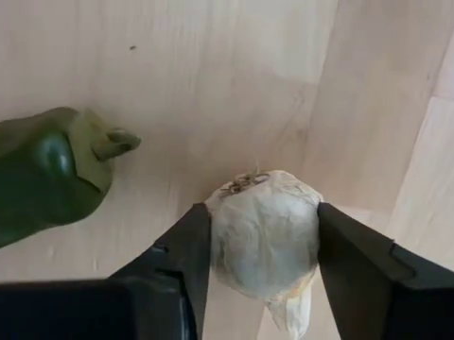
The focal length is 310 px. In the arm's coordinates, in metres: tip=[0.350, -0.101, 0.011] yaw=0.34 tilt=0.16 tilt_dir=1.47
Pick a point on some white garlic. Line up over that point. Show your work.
White garlic: at (266, 229)
Spot straight below the gripper: (260, 222)
Gap right in the picture ≈ -0.001 m
Gap up in the picture ≈ 0.004 m
Picture right, in the arm's axes = (cos(yaw), sin(yaw)) = (cos(0.34), sin(0.34)) = (0.943, 0.333)
Picture up, in the arm's axes = (-sin(yaw), cos(yaw)) = (-0.333, 0.943)
Move = gap right × picture right + gap up × picture up = -0.001 × (0.943, 0.333) + 0.004 × (-0.333, 0.943) = (-0.002, 0.003) m
Target = tip + move = (0.350, -0.101) + (-0.002, 0.003) = (0.348, -0.098) m
Length of the move = √((-0.002)² + 0.003²) = 0.004 m
Lined up to begin with (within 0.02 m)? 0.004 < 0.02, so yes
